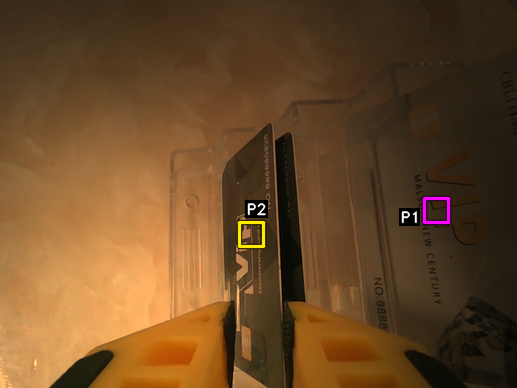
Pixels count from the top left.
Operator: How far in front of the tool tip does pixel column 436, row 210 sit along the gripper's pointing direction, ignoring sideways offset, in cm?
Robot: 1.2 cm forward.
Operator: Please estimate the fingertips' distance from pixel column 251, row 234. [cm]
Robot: Close to 2.9 cm.
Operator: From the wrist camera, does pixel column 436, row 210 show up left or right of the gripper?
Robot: Should be right.
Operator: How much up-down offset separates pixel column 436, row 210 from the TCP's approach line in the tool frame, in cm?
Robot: Offset is 2.9 cm up.
